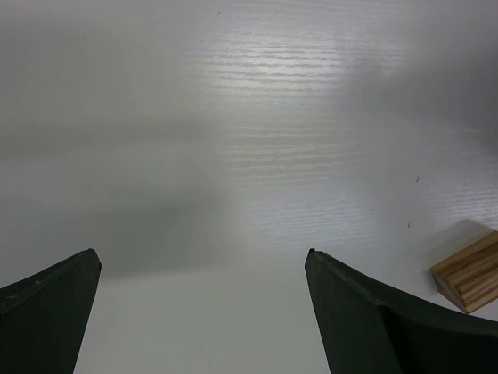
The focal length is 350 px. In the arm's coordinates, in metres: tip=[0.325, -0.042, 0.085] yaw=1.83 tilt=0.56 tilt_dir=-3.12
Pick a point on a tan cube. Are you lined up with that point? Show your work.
Tan cube: at (467, 276)
Where the gripper would land: (187, 204)
Offset right in the picture ~ 0.202 m
Offset up in the picture ~ -0.061 m
Picture right, in the arm's axes = (cos(yaw), sin(yaw)) = (cos(1.83), sin(1.83)) = (-0.256, 0.967)
Picture up, in the arm's axes = (-sin(yaw), cos(yaw)) = (-0.967, -0.256)
Move = offset right * picture right + offset up * picture up = 0.202 * (-0.256, 0.967) + (-0.061) * (-0.967, -0.256) = (0.007, 0.211) m
Goal = tip + move = (0.325, -0.042) + (0.007, 0.211) = (0.332, 0.169) m
Length of the move = sqrt(0.007**2 + 0.211**2) = 0.211 m
Lined up (within 0.02 m)? 0.211 >= 0.02, so no
